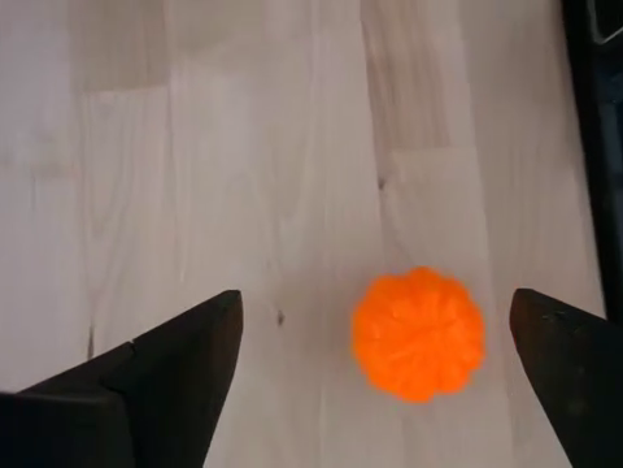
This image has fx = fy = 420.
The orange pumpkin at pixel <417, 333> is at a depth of 15 cm.
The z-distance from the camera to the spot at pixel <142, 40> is 20 cm.
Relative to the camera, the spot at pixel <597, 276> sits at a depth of 18 cm.
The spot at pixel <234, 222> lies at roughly 19 cm from the camera.
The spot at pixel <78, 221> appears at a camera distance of 20 cm.
